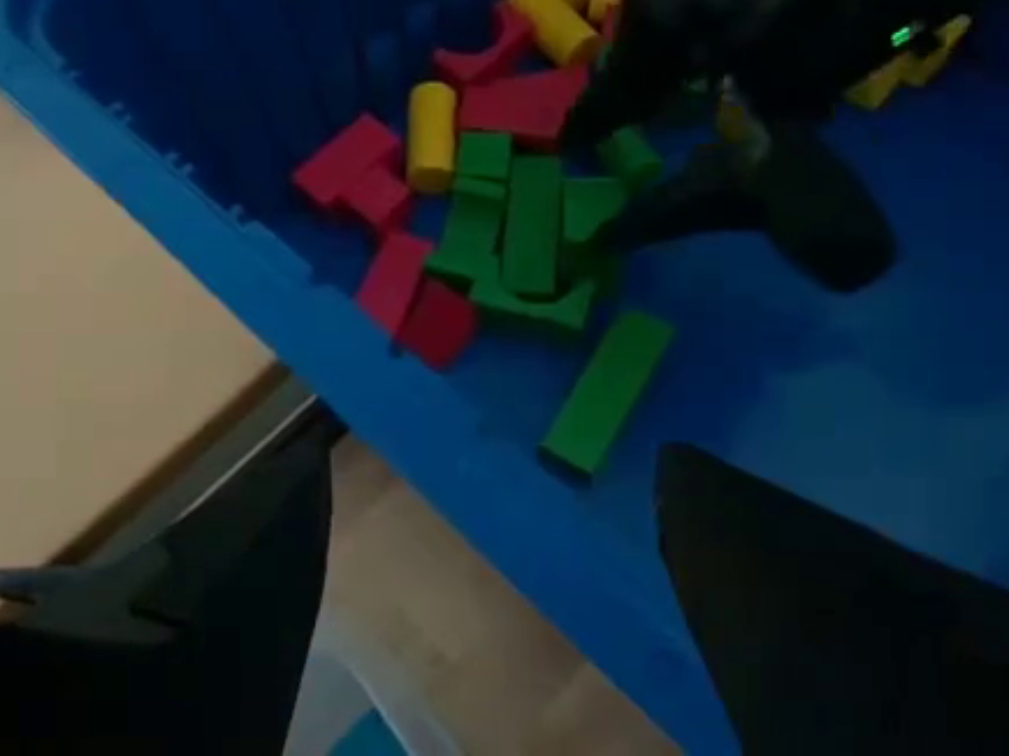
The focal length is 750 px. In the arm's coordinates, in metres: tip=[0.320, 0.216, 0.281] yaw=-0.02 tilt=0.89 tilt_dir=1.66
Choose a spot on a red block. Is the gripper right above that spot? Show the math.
Red block: at (439, 328)
Going straight down, the gripper lands at: (523, 587)
Gap right in the image: about -0.042 m
Gap up in the image: about 0.175 m
Image right, in the arm's axes = (cos(yaw), sin(yaw)) = (cos(-0.02), sin(-0.02)) = (1.000, -0.020)
Image up, in the arm's axes = (-sin(yaw), cos(yaw)) = (0.020, 1.000)
Move = gap right * image right + gap up * image up = -0.042 * (1.000, -0.020) + 0.175 * (0.020, 1.000) = (-0.039, 0.176) m
New position = tip + move = (0.320, 0.216) + (-0.039, 0.176) = (0.281, 0.392) m
Distance to move = sqrt((-0.039)^2 + 0.176^2) = 0.180 m
Lined up (within 0.02 m)? 0.180 >= 0.02, so no
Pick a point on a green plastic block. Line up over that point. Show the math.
Green plastic block: at (625, 358)
Going straight down, the gripper lands at: (523, 587)
Gap right in the image: about 0.053 m
Gap up in the image: about 0.148 m
Image right, in the arm's axes = (cos(yaw), sin(yaw)) = (cos(-0.02), sin(-0.02)) = (1.000, -0.020)
Image up, in the arm's axes = (-sin(yaw), cos(yaw)) = (0.020, 1.000)
Move = gap right * image right + gap up * image up = 0.053 * (1.000, -0.020) + 0.148 * (0.020, 1.000) = (0.056, 0.147) m
New position = tip + move = (0.320, 0.216) + (0.056, 0.147) = (0.376, 0.363) m
Distance to move = sqrt(0.056^2 + 0.147^2) = 0.157 m
Lined up before the move (within 0.02 m)? 0.157 >= 0.02, so no
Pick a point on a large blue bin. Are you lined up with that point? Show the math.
Large blue bin: at (940, 400)
Going straight down, the gripper lands at: (523, 587)
Gap right in the image: about 0.206 m
Gap up in the image: about 0.124 m
Image right, in the arm's axes = (cos(yaw), sin(yaw)) = (cos(-0.02), sin(-0.02)) = (1.000, -0.020)
Image up, in the arm's axes = (-sin(yaw), cos(yaw)) = (0.020, 1.000)
Move = gap right * image right + gap up * image up = 0.206 * (1.000, -0.020) + 0.124 * (0.020, 1.000) = (0.208, 0.120) m
New position = tip + move = (0.320, 0.216) + (0.208, 0.120) = (0.528, 0.336) m
Distance to move = sqrt(0.208^2 + 0.120^2) = 0.240 m
Lined up (within 0.02 m)? 0.240 >= 0.02, so no
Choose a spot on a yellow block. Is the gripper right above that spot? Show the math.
Yellow block: at (434, 98)
Going straight down, the gripper lands at: (523, 587)
Gap right in the image: about -0.038 m
Gap up in the image: about 0.314 m
Image right, in the arm's axes = (cos(yaw), sin(yaw)) = (cos(-0.02), sin(-0.02)) = (1.000, -0.020)
Image up, in the arm's axes = (-sin(yaw), cos(yaw)) = (0.020, 1.000)
Move = gap right * image right + gap up * image up = -0.038 * (1.000, -0.020) + 0.314 * (0.020, 1.000) = (-0.032, 0.315) m
New position = tip + move = (0.320, 0.216) + (-0.032, 0.315) = (0.288, 0.531) m
Distance to move = sqrt((-0.032)^2 + 0.315^2) = 0.317 m
Lined up (within 0.02 m)? 0.317 >= 0.02, so no
